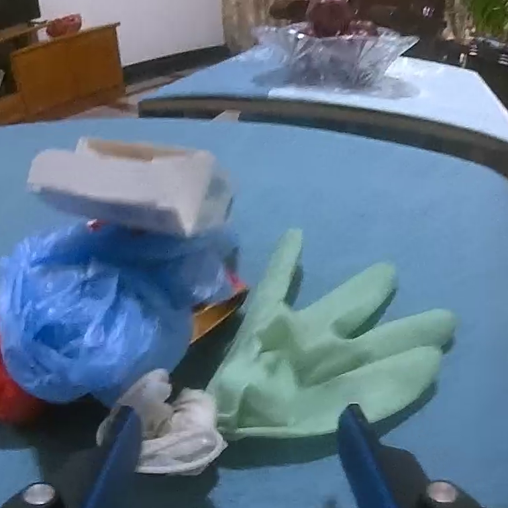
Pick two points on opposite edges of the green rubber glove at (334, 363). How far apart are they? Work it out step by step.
Physical span ≈ 7.9 cm
Edges: (242, 321), (414, 401)
Span in pixels = √((414 − 242)² + (401 − 321)²) = 190 px
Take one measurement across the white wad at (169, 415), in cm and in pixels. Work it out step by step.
Physical span ≈ 3.4 cm
Edges: (156, 370), (187, 476)
Span in pixels = √((187 − 156)² + (476 − 370)²) = 110 px
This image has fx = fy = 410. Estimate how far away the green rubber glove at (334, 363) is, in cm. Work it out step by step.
Depth = focal length × physical span ÷ span in pixels = 410 × 7.9 ÷ 190 = 17.0 cm
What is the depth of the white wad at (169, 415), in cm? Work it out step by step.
Depth = focal length × physical span ÷ span in pixels = 410 × 3.4 ÷ 110 = 12.7 cm
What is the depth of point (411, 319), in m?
0.18
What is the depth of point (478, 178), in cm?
31.8
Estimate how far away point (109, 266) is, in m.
0.13
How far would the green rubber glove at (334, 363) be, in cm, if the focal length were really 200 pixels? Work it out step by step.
Depth = focal length × physical span ÷ span in pixels = 200 × 7.9 ÷ 190 = 8.3 cm
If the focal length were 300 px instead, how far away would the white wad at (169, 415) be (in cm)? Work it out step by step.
Depth = focal length × physical span ÷ span in pixels = 300 × 3.4 ÷ 110 = 9.3 cm
